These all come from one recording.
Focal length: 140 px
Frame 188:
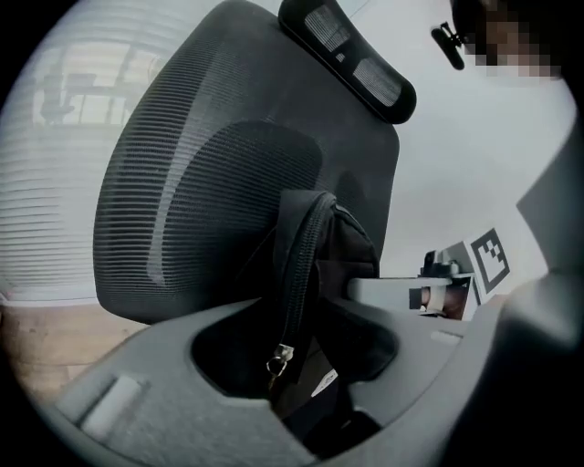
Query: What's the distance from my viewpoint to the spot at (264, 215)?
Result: 14.2 centimeters
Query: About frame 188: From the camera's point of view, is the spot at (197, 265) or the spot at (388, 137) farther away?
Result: The spot at (388, 137)
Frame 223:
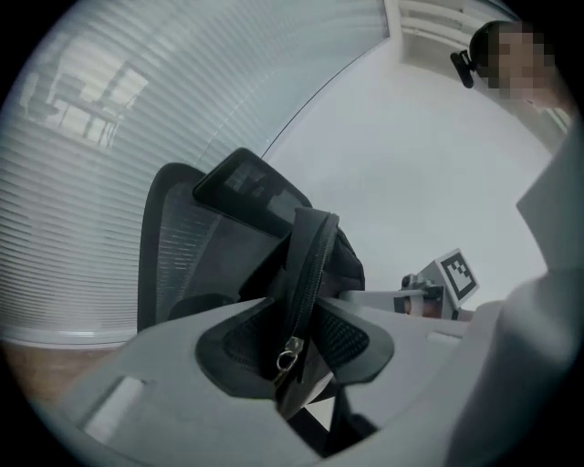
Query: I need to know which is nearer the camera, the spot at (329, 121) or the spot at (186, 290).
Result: The spot at (186, 290)
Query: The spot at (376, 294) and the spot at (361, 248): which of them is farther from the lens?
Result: The spot at (361, 248)
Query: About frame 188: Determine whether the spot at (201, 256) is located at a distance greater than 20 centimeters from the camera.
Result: No
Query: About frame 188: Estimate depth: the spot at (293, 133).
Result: 14.5 centimeters
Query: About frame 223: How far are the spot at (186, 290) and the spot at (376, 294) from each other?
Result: 36.9 centimeters
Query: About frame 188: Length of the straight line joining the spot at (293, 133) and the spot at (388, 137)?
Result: 31.8 centimeters
